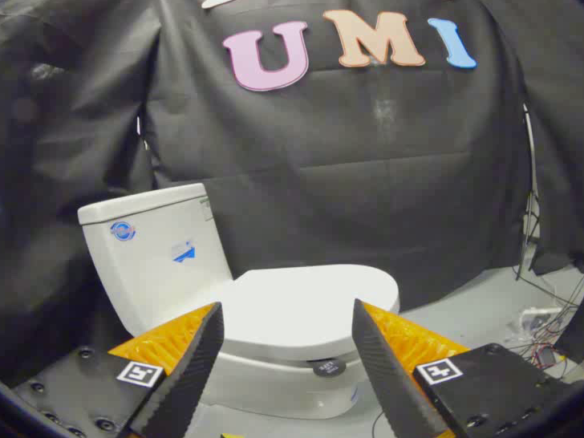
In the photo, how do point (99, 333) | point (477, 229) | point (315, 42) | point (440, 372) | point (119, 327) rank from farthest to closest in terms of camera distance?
point (477, 229) > point (315, 42) > point (119, 327) > point (99, 333) > point (440, 372)

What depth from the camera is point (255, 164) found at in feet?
2.715

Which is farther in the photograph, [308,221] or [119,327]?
[308,221]

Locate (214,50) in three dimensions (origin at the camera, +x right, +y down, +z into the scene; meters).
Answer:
(-0.287, -0.703, 0.740)

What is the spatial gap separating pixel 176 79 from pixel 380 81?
720 millimetres

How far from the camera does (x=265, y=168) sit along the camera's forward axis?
0.826 meters

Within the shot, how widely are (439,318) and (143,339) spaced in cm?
99.2

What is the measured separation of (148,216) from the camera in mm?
478

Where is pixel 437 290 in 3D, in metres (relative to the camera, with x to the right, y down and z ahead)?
(0.572, 0.333, 0.892)

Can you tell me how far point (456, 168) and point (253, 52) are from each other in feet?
2.748

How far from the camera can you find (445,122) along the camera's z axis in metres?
0.730

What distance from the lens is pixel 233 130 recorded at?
0.810 metres

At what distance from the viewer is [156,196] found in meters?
0.500

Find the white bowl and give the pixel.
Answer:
[272, 388]

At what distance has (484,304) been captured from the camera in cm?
76.2

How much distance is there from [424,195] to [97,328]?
1.079m

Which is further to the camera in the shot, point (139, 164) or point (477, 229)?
point (477, 229)

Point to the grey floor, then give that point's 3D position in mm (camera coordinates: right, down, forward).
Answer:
(479, 304), at (723, 393, 780)

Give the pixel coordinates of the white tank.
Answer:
(155, 251)

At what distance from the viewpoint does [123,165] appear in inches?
25.85

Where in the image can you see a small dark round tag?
[326,366]
